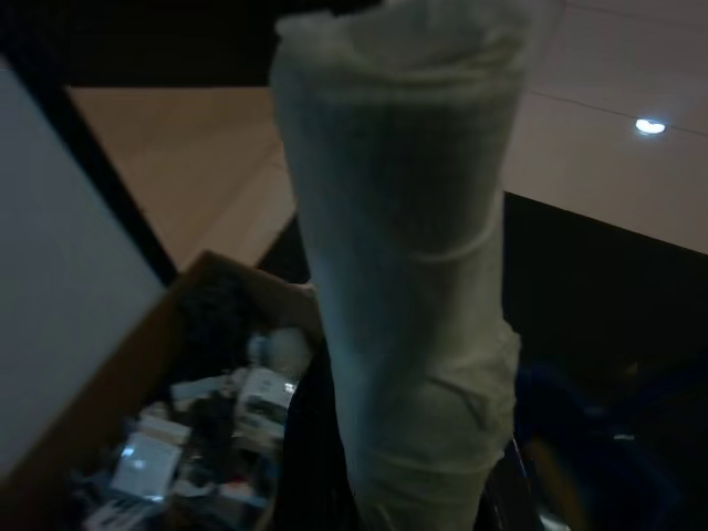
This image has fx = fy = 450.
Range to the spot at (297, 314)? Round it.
~81 cm
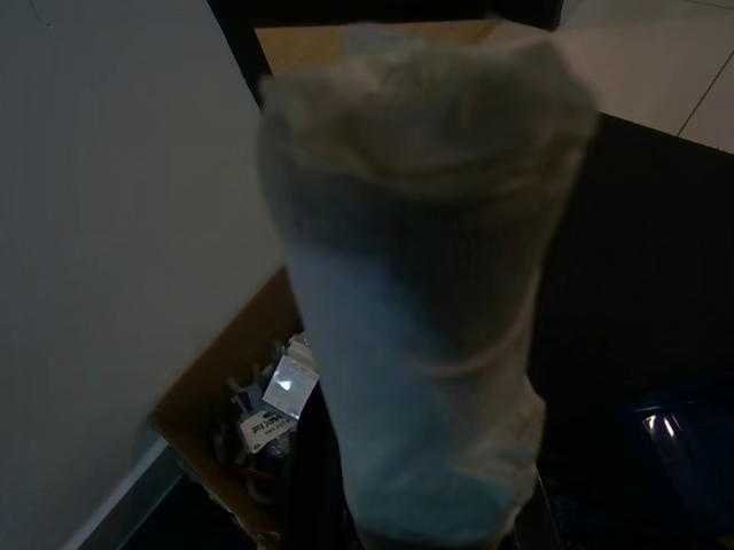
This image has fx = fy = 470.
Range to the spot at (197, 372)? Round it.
~73 cm
